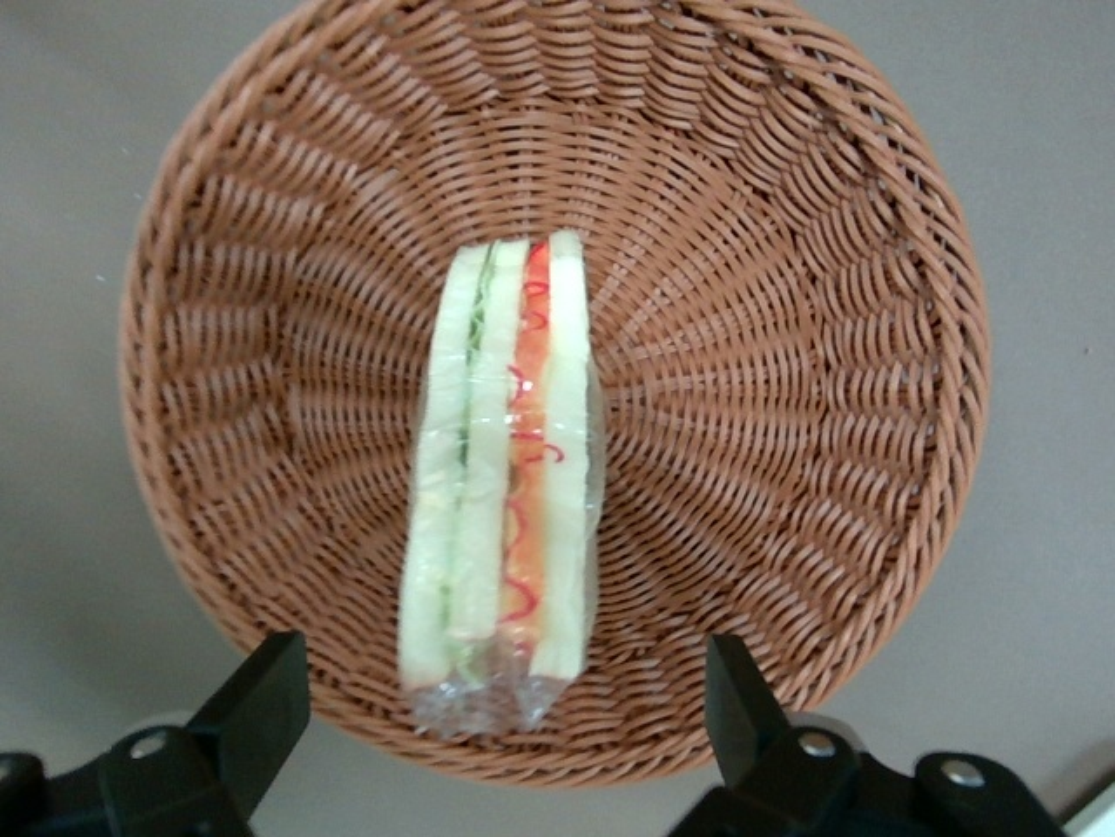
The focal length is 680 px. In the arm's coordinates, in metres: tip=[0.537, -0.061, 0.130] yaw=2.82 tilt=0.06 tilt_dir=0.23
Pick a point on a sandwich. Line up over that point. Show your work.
Sandwich: pixel (502, 506)
Where the gripper would land: (514, 632)
Error right in the picture ≈ -0.006 m
Error up in the picture ≈ 0.027 m
Picture right, in the arm's axes = (cos(yaw), sin(yaw)) = (cos(2.82), sin(2.82)) = (-0.949, 0.316)
Picture up, in the arm's axes = (-sin(yaw), cos(yaw)) = (-0.316, -0.949)
Move = error right * picture right + error up * picture up = -0.006 * (-0.949, 0.316) + 0.027 * (-0.316, -0.949) = (-0.003, -0.028) m
Target = tip + move = (0.537, -0.061) + (-0.003, -0.028) = (0.534, -0.089) m
Length of the move = sqrt((-0.003)^2 + (-0.028)^2) = 0.028 m
Lined up before moving (within 0.02 m)? 0.028 >= 0.02, so no
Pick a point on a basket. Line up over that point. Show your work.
Basket: pixel (821, 400)
Where the gripper would land: (514, 632)
Error right in the picture ≈ 0.108 m
Error up in the picture ≈ 0.041 m
Picture right, in the arm's axes = (cos(yaw), sin(yaw)) = (cos(2.82), sin(2.82)) = (-0.949, 0.316)
Picture up, in the arm's axes = (-sin(yaw), cos(yaw)) = (-0.316, -0.949)
Move = error right * picture right + error up * picture up = 0.108 * (-0.949, 0.316) + 0.041 * (-0.316, -0.949) = (-0.115, -0.005) m
Target = tip + move = (0.537, -0.061) + (-0.115, -0.005) = (0.422, -0.066) m
Length of the move = sqrt((-0.115)^2 + (-0.005)^2) = 0.115 m
Lined up before moving (within 0.02 m)? 0.115 >= 0.02, so no
